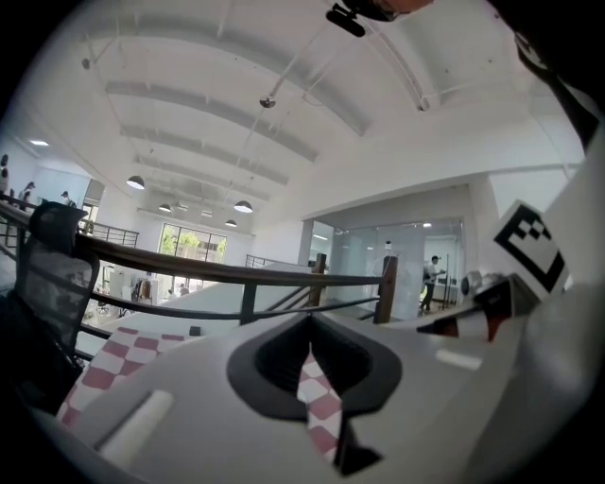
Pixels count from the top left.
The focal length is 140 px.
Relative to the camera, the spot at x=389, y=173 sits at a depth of 1.7 metres.
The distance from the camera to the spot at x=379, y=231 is 3.8 metres.
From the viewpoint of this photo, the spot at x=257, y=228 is 5.5 metres away.
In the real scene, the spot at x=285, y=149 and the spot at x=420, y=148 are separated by 2.7 metres, point to point.
